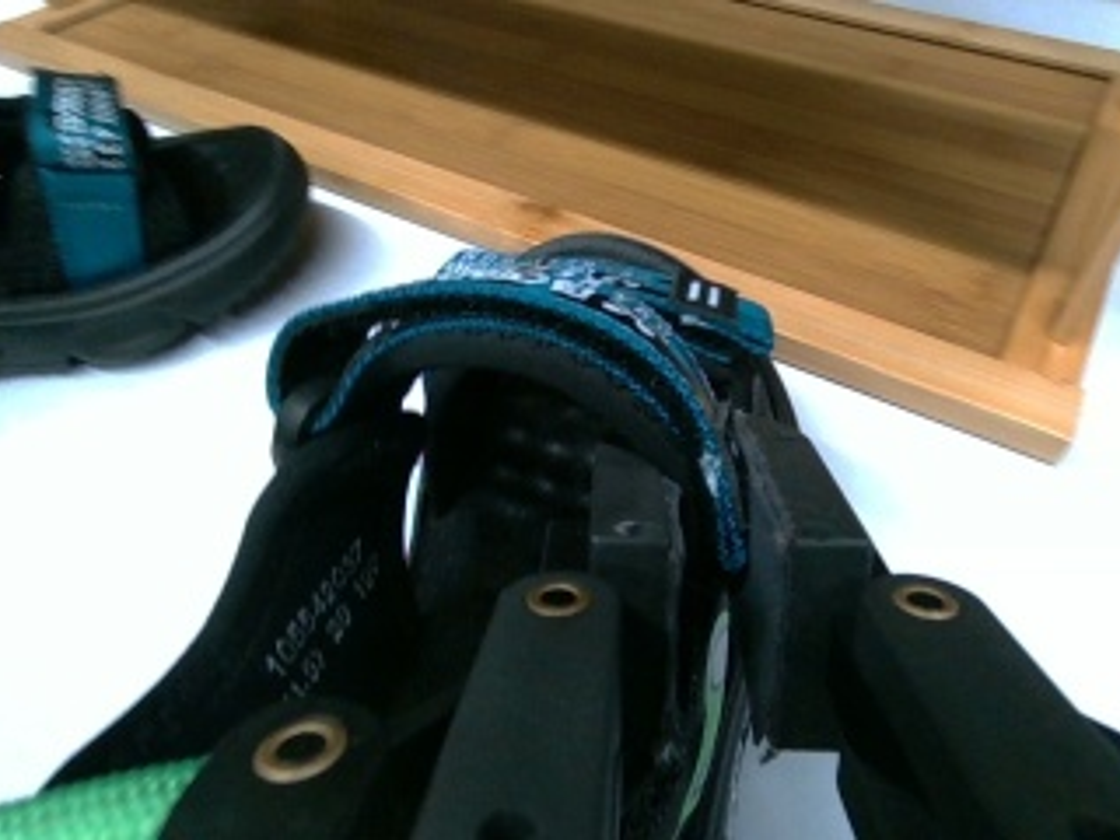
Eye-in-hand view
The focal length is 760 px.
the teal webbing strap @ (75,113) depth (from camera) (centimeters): 19.6
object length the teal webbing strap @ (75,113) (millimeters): 54
